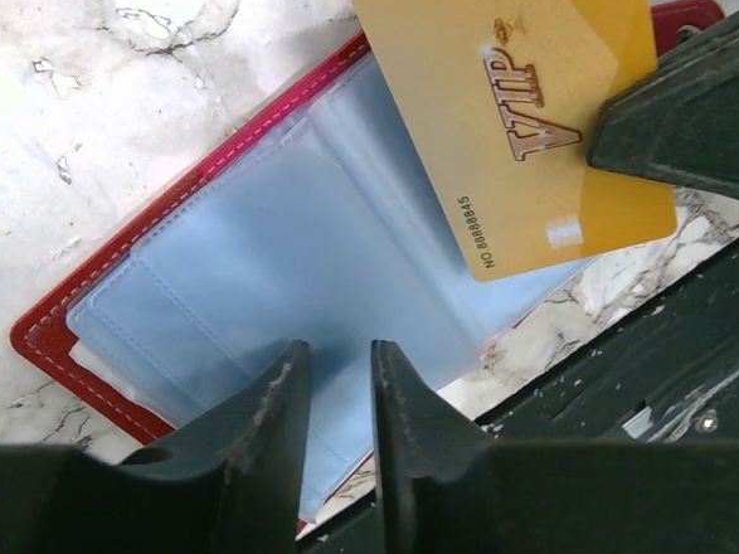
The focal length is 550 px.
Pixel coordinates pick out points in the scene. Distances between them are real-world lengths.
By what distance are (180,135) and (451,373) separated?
109mm

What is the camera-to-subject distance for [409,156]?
0.482 feet

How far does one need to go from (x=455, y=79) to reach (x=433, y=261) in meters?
0.054

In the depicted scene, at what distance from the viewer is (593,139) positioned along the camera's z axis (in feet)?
0.402

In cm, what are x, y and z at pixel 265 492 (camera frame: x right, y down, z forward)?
(-1.9, 3.9, 9.7)

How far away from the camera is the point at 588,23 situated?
4.43 inches

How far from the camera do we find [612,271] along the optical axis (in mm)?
207

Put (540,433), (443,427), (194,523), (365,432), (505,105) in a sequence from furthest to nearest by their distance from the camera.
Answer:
1. (540,433)
2. (365,432)
3. (505,105)
4. (443,427)
5. (194,523)

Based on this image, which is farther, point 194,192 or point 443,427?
point 194,192

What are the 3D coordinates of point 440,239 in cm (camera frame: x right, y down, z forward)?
(2.0, -1.1, 15.8)

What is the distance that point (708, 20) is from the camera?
18.1 cm

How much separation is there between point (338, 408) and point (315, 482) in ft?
0.085

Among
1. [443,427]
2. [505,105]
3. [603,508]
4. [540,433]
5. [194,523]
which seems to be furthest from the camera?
[540,433]

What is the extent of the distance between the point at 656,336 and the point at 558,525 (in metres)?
0.225

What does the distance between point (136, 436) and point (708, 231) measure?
8.89 inches

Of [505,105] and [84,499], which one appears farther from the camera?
[505,105]

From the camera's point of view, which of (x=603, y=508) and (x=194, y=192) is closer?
(x=603, y=508)

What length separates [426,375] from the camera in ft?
0.562

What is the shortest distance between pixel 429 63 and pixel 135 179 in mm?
73

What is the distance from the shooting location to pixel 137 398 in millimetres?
137

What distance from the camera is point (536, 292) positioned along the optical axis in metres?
0.183

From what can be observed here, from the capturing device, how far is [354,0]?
0.117 m

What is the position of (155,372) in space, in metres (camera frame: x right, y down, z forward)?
(-0.053, 0.024, 0.135)
